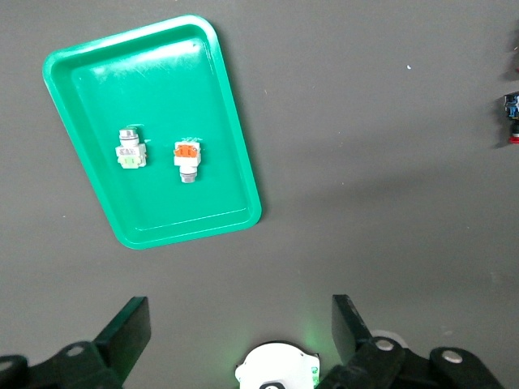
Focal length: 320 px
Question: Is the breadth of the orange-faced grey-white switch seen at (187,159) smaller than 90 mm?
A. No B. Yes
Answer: B.

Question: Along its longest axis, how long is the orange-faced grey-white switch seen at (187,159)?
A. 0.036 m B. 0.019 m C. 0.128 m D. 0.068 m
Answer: D.

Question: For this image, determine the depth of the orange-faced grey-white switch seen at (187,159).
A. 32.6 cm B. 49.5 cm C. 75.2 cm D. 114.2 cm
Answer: B.

